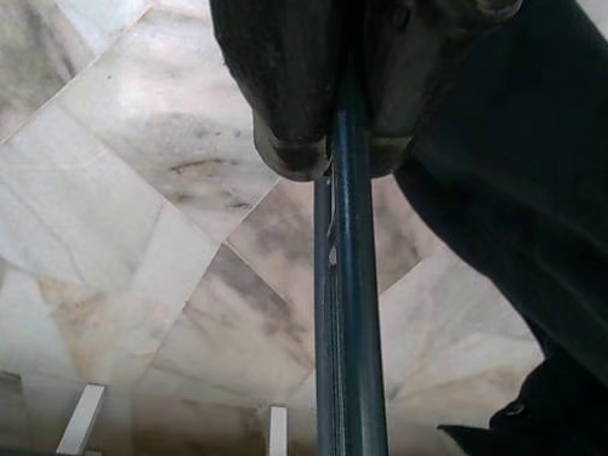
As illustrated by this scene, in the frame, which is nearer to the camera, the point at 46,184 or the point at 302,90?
the point at 302,90

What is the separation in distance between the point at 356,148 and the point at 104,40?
72.6 cm

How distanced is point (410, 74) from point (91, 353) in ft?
3.580

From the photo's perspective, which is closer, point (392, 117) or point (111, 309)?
point (392, 117)

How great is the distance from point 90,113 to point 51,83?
66 mm

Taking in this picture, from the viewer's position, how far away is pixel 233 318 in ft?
3.231

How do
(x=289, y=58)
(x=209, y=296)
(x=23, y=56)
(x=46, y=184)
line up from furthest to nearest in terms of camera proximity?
(x=209, y=296) > (x=46, y=184) > (x=23, y=56) > (x=289, y=58)

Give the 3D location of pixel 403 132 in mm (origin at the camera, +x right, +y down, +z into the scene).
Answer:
(16, -15, 75)

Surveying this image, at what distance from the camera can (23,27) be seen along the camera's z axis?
0.671 meters

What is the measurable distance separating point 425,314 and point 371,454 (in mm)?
972

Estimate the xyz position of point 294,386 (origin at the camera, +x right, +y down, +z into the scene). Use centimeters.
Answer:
(-2.1, 35.6, 110.2)

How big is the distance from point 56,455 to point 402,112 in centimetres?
99.6

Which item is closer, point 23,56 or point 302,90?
point 302,90

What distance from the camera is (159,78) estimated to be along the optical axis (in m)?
0.715

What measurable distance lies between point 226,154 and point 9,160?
34.7cm

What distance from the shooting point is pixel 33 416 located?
111.4cm

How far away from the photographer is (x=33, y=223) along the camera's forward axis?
2.779 ft

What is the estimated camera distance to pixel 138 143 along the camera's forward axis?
771 mm

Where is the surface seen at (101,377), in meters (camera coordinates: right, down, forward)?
(-0.433, 0.320, 1.055)

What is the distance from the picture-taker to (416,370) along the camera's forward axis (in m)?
1.087

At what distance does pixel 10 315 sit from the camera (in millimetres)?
953

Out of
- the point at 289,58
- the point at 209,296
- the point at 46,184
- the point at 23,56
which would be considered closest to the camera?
the point at 289,58

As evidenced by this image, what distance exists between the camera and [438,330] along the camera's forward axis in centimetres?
101.9
